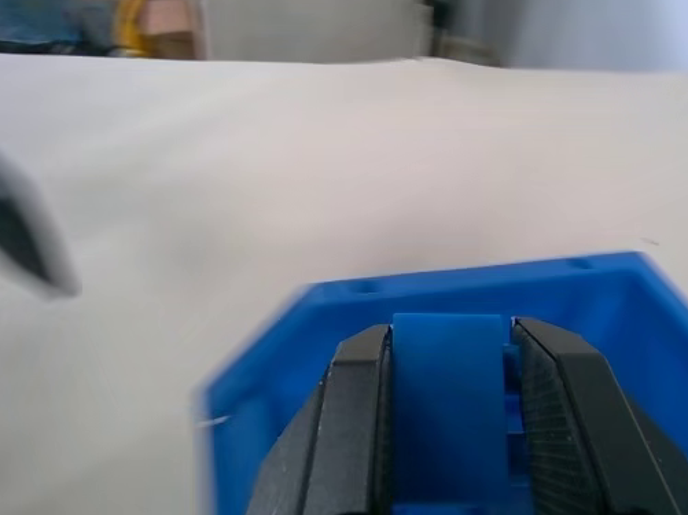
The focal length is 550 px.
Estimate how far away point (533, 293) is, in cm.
20.5
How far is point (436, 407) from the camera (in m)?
0.089
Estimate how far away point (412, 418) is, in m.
0.088
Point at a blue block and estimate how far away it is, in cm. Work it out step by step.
Pixel: (448, 367)
Opposite edges: (449, 315), (449, 501)
Apparent span = 501 - 315 = 186 px
Actual span ≈ 3.1 cm
Depth = focal length * actual span / apparent span = 550 * 3.1 / 186 = 9.2 cm
